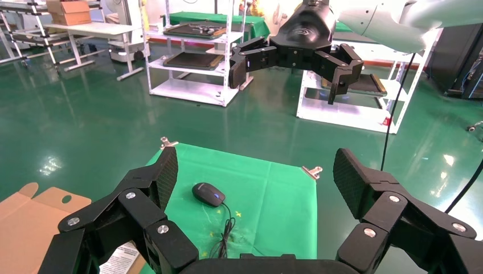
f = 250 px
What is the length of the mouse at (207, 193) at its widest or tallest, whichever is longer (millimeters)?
99mm.

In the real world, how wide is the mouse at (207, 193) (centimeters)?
5.4cm or so.

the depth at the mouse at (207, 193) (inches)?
Maybe 28.5in.

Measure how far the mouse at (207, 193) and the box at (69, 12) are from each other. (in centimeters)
Around 357.5cm, point to point.

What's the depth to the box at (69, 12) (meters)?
It's roughly 3.071m from the lens.

